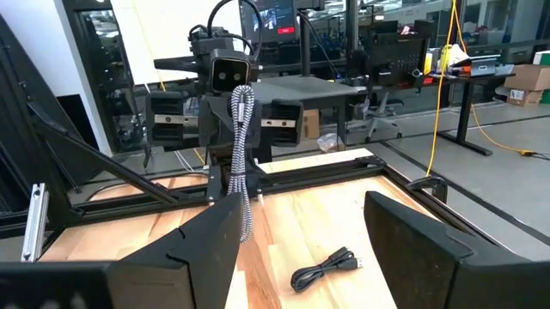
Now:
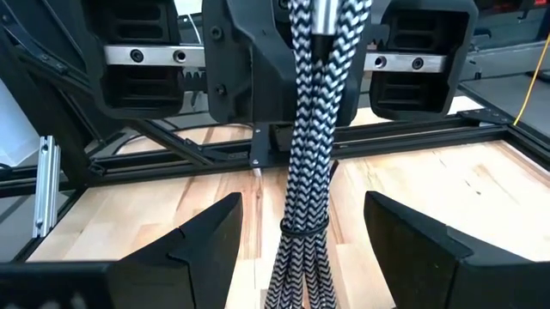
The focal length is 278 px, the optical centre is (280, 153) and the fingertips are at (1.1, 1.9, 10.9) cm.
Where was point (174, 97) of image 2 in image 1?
[178, 136]
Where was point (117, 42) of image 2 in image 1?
[158, 113]
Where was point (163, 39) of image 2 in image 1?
[178, 112]
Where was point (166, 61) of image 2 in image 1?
[180, 121]
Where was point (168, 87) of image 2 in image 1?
[176, 132]
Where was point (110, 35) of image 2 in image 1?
[155, 110]
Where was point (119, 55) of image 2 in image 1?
[160, 118]
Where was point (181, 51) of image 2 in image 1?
[186, 118]
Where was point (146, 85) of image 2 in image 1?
[167, 131]
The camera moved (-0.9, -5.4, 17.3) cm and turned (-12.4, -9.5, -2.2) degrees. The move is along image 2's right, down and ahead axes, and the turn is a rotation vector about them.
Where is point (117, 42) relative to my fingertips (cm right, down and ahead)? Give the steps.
In image 1: (158, 113)
Lens distortion: small
With the camera's turn undone = (158, 113) rotated by (12.4, 9.5, 2.2) degrees = (207, 49)
Disparity in x = 207 - 117 = 90 px
Pixels from centre = 207 - 280 = -73 px
Depth = (focal length · move right - pixels from centre · move ahead) / disparity = (278 · (-0.9) - (-73) · 17.3) / 90 = (-250.2 - (-1262.9)) / 90 = 1012.7 / 90 = 11.3 cm
Right of the camera = (x - centre x) · depth / focal length = (117 - 280) · 11.3 / 278 = -6.6 cm
Down from the camera = (y - centre y) · depth / focal length = (42 - 153) · 11.3 / 278 = -4.5 cm
Offset = (right, down, depth) - fingertips = (-6.6, -4.5, 11.3) - (1.1, 1.9, 10.9) = (-7.7, -6.4, 0.4) cm
Would closing now pinch that exact spot? no
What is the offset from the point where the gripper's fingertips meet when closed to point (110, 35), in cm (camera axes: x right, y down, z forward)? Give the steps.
In image 1: (155, 110)
Lens distortion: small
With the camera's turn undone = (155, 110) rotated by (12.4, 9.5, 2.2) degrees = (204, 46)
Disparity in x = 204 - 110 = 94 px
Pixels from centre = 204 - 280 = -76 px
Depth = (focal length · move right - pixels from centre · move ahead) / disparity = (278 · (-0.9) - (-76) · 17.3) / 94 = (-250.2 - (-1314.8)) / 94 = 1064.6 / 94 = 11.3 cm
Right of the camera = (x - centre x) · depth / focal length = (110 - 280) · 11.3 / 278 = -6.9 cm
Down from the camera = (y - centre y) · depth / focal length = (35 - 153) · 11.3 / 278 = -4.8 cm
Offset = (right, down, depth) - fingertips = (-6.9, -4.8, 11.3) - (1.1, 1.9, 10.9) = (-8.0, -6.7, 0.4) cm
Would closing now pinch that exact spot? no
